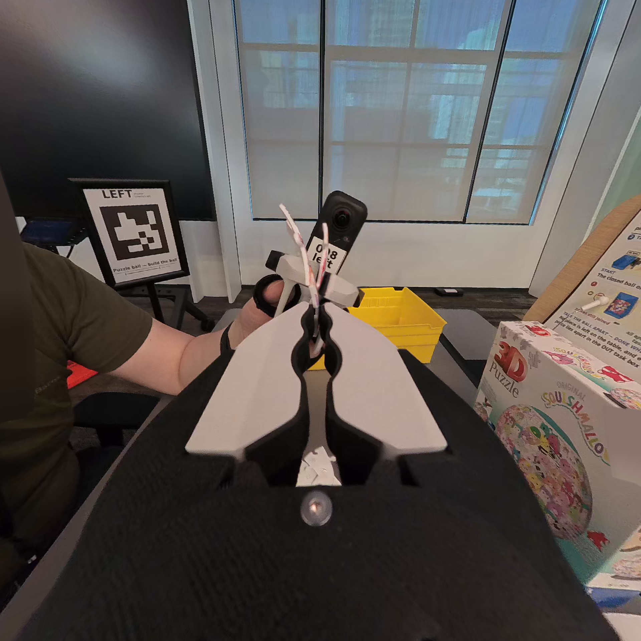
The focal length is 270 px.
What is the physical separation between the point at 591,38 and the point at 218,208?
3.488m

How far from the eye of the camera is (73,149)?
125.1cm

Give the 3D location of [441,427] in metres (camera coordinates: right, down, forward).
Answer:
(0.031, 0.027, 0.069)

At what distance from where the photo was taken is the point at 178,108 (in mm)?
1193

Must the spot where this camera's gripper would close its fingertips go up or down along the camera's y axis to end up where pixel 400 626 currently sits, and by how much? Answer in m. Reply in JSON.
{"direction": "down", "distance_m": 0.050}

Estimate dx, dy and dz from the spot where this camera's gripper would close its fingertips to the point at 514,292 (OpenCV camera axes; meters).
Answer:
(2.271, -0.316, 3.005)

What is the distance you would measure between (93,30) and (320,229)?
161.2 cm

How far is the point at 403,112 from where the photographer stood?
8.182ft

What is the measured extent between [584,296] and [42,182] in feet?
6.704

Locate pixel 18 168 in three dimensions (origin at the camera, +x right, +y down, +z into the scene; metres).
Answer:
(-1.430, -0.721, 1.272)

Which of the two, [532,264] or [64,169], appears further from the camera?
[532,264]

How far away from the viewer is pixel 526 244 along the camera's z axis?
2.950 meters

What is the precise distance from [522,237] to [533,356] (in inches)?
134.81

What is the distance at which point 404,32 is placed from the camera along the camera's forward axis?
2.255 meters

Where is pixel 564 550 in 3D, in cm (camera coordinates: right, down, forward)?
(22.1, 20.8, 24.3)

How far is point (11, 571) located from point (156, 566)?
53.9 centimetres

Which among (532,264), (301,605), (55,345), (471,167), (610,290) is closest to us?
(301,605)

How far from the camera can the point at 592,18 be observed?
7.302 ft

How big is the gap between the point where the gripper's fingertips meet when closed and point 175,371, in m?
0.391

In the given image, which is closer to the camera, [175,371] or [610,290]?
[610,290]

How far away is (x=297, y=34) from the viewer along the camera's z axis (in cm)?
225.0

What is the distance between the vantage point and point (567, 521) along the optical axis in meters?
0.241

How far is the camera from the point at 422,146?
8.590 ft

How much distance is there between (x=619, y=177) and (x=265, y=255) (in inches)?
131.72

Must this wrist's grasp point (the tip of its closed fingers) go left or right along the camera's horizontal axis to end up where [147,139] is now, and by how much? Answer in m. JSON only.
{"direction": "left", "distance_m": 0.797}

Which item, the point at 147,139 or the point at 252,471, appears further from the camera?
the point at 147,139

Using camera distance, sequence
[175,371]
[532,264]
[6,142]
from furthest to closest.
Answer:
1. [532,264]
2. [6,142]
3. [175,371]
